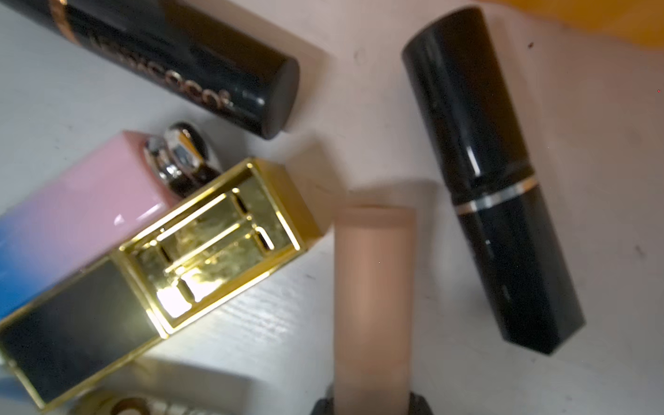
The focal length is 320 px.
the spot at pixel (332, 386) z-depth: 9.3 centimetres.
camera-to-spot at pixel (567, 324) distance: 6.9 centimetres.
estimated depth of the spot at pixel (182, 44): 7.6 centimetres.
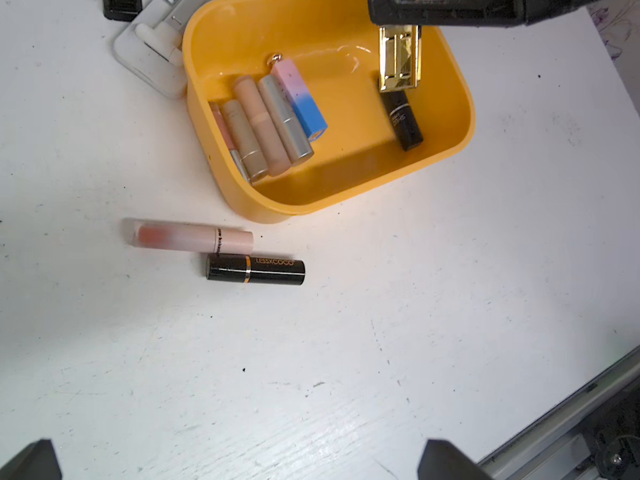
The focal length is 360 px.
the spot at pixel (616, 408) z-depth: 43.5 centimetres.
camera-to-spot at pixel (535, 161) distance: 49.5 centimetres.
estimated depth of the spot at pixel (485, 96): 48.3 centimetres.
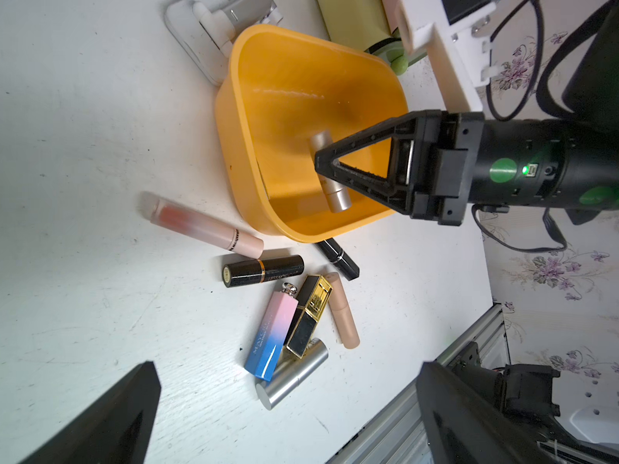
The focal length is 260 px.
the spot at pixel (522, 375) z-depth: 41.9 centimetres.
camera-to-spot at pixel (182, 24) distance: 20.9 centimetres.
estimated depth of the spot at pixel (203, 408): 20.4 centimetres.
